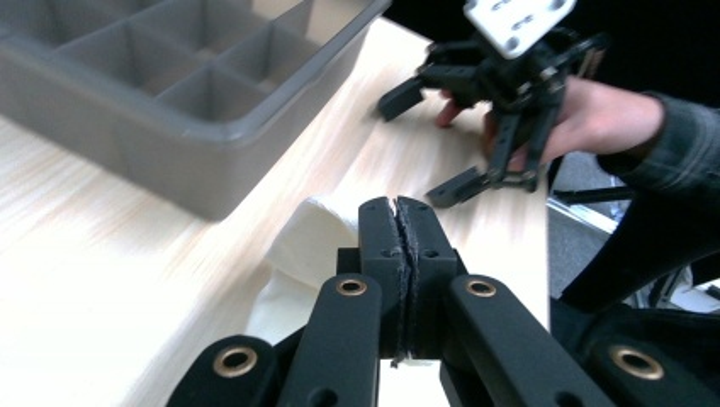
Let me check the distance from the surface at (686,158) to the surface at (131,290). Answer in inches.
approx 15.3 in
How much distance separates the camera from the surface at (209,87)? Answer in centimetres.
That's 22.9 cm.
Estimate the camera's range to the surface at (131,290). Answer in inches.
It's 7.0 in away.
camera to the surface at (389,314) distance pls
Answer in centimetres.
About 8.1 cm from the camera.
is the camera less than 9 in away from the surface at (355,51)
No
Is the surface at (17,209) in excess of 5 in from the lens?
Yes
